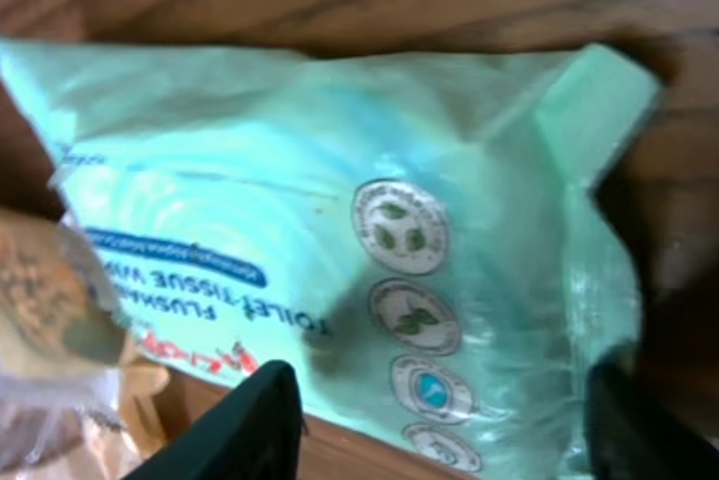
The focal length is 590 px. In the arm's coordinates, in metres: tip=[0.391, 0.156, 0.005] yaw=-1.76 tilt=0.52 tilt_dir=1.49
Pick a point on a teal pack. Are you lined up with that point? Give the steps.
Teal pack: at (334, 208)
Going straight down, the gripper lands at: (447, 393)
Offset right in the image ≈ -0.014 m
Offset up in the image ≈ 0.033 m
Image right, in the arm's axes = (cos(yaw), sin(yaw)) = (cos(-1.76), sin(-1.76)) = (-0.188, -0.982)
Image up, in the arm's axes = (-sin(yaw), cos(yaw)) = (0.982, -0.188)
Move = offset right × image right + offset up × image up = -0.014 × (-0.188, -0.982) + 0.033 × (0.982, -0.188) = (0.035, 0.008) m
Goal = tip + move = (0.391, 0.156) + (0.035, 0.008) = (0.426, 0.164) m
Length of the move = √(0.035² + 0.008²) = 0.036 m
Lined up (within 0.02 m)? 0.036 ≥ 0.02, so no
